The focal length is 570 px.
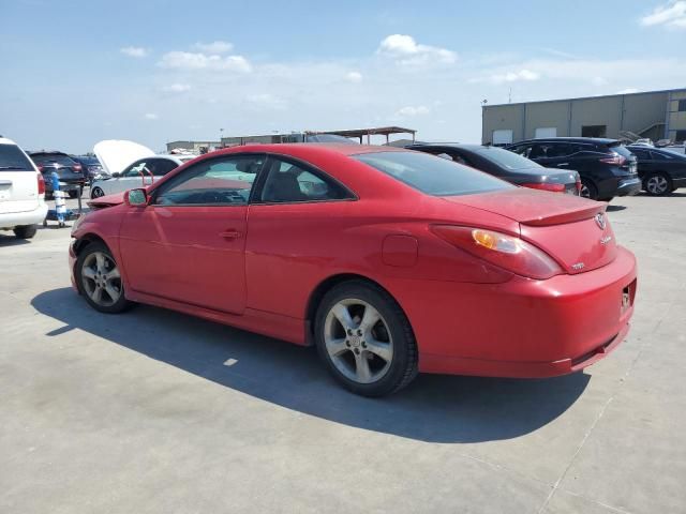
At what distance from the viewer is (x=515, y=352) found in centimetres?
275

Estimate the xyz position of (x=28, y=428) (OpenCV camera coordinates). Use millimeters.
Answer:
(-1670, 913, 3012)

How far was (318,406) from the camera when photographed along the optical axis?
126 inches

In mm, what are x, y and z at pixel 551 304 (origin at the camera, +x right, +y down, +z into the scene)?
(973, 223, 2648)

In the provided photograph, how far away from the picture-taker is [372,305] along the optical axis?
10.2ft

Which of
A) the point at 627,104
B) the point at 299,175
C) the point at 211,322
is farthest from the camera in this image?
the point at 627,104

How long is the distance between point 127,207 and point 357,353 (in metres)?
2.51

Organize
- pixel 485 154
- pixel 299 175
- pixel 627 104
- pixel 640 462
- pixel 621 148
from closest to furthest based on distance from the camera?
pixel 640 462, pixel 299 175, pixel 485 154, pixel 621 148, pixel 627 104

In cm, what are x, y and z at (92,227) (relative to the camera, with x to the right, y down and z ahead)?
(-214, -25, 484)

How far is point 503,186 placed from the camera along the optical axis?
3.78 meters

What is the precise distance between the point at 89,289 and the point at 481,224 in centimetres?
373

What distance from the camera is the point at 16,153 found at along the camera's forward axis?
8.89m

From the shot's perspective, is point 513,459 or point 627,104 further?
point 627,104

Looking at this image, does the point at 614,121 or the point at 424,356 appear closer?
the point at 424,356

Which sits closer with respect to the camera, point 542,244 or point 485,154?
point 542,244

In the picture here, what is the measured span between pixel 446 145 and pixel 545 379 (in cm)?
571

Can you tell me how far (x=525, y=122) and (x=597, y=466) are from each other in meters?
55.1

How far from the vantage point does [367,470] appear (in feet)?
8.45

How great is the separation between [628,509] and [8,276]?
6.58m

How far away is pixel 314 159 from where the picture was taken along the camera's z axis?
356 centimetres

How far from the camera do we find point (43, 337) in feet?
14.4

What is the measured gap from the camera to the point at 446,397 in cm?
331

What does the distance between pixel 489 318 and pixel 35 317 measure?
402 cm
